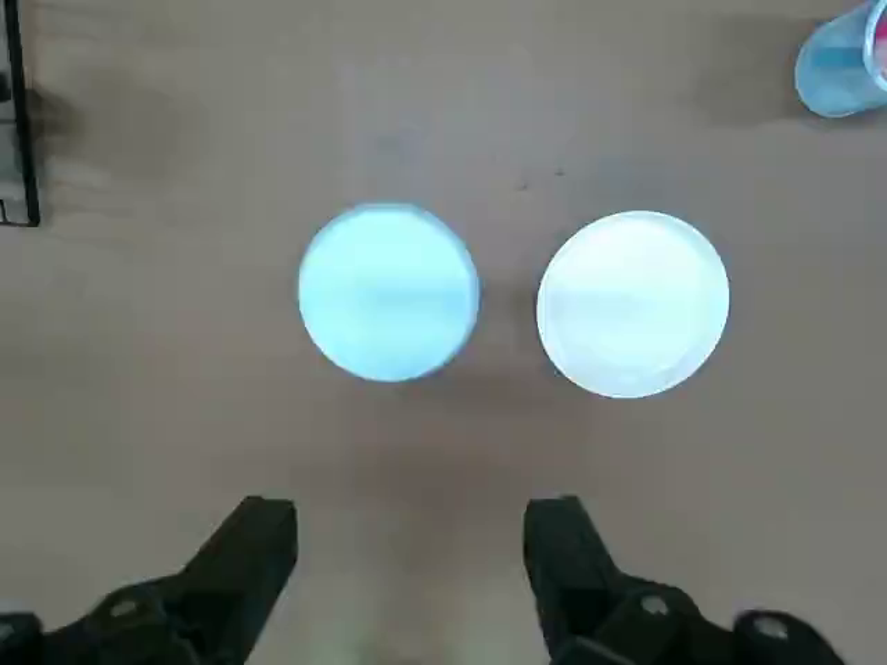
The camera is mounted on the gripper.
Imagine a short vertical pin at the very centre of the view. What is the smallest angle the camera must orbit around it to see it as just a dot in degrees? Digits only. 15
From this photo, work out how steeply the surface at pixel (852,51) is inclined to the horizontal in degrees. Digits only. 83
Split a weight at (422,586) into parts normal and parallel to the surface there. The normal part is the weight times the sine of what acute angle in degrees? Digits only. 90
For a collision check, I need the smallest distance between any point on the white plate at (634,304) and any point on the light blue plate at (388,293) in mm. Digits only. 58
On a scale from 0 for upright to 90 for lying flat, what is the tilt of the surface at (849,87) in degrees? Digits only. 2
